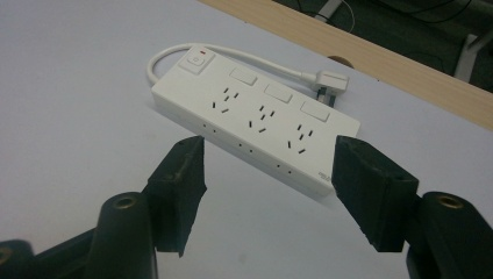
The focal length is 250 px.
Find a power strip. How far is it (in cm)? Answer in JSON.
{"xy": [261, 120], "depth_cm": 26.0}
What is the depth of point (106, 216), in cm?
6.0
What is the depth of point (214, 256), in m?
0.22
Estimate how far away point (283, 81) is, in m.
0.32
